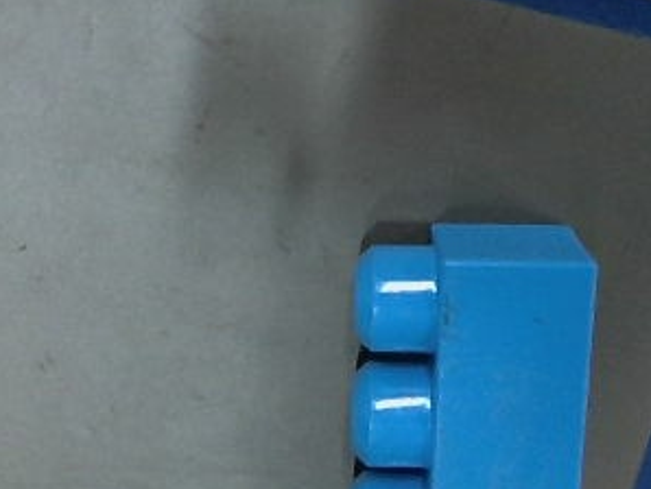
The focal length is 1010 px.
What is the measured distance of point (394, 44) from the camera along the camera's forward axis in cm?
25.1

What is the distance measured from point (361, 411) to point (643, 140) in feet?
0.329

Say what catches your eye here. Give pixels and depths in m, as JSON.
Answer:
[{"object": "blue block", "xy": [472, 446], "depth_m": 0.252}]

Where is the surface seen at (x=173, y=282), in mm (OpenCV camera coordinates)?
(-40, 10, 272)

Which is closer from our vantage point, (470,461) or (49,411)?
(470,461)

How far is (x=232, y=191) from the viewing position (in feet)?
0.865

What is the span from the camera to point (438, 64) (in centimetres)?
25.3

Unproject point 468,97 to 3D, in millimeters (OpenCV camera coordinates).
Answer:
(37, -38, 255)

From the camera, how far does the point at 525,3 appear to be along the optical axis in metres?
0.247

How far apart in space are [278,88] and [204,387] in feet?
0.278

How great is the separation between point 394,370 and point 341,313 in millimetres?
25

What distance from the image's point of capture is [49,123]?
0.847ft

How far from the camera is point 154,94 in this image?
0.840ft

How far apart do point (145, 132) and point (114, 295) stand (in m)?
0.045

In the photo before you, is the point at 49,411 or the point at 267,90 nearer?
the point at 267,90

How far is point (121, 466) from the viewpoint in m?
0.288

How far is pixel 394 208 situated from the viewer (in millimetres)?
265
